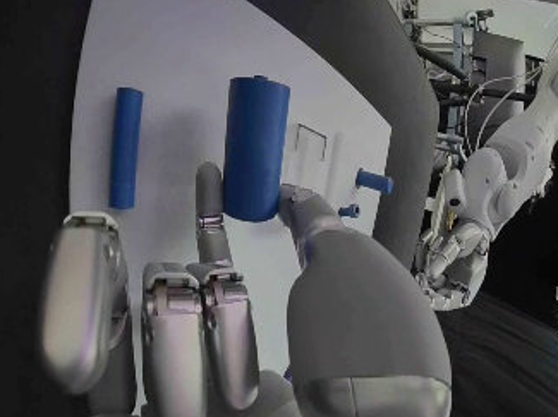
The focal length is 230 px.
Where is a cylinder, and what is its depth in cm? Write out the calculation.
Position in the image: (127, 102)
Edges: (120, 208), (129, 89)
Size in the image = √((129 - 120)² + (208 - 89)²) = 119 px
True size ≈ 5.0 cm
Depth = focal length · true size / size in the image = 230 · 5.0 / 119 = 9.7 cm
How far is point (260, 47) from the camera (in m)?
0.150
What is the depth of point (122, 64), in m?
0.101
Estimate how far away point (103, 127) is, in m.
0.104
